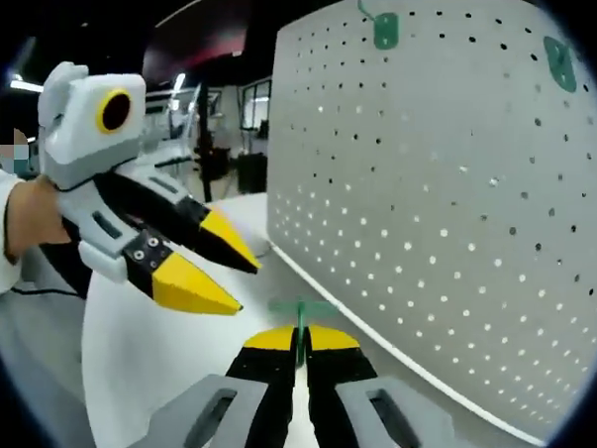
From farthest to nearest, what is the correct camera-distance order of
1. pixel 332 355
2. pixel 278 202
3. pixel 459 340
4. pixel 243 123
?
1. pixel 243 123
2. pixel 278 202
3. pixel 459 340
4. pixel 332 355

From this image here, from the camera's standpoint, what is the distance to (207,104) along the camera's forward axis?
0.68 metres

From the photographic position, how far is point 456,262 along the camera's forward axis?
0.13 metres

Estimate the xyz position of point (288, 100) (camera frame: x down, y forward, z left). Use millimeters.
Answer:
(-165, 246, 14)

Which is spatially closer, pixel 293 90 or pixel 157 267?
pixel 157 267

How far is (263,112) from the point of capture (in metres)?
4.43

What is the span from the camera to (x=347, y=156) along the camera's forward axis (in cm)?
19.6

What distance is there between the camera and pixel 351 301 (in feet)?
0.77

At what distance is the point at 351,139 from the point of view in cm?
18.6

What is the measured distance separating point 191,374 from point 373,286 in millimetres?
214

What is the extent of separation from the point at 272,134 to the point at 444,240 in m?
0.27

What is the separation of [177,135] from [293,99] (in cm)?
448.1

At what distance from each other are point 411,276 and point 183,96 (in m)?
5.15

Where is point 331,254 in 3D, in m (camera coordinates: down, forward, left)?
(0.036, 0.249, -0.039)

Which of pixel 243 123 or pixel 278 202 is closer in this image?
pixel 278 202

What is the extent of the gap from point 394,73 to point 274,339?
0.20m

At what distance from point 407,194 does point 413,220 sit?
0.071 ft

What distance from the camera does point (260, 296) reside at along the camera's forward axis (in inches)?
10.53

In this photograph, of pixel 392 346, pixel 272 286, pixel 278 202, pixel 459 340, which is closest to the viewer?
pixel 459 340

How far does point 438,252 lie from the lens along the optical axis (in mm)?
140

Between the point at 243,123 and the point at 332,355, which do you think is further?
the point at 243,123

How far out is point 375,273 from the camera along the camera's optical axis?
7.84 inches

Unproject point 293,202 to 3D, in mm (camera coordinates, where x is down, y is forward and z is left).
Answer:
(-30, 291, 7)
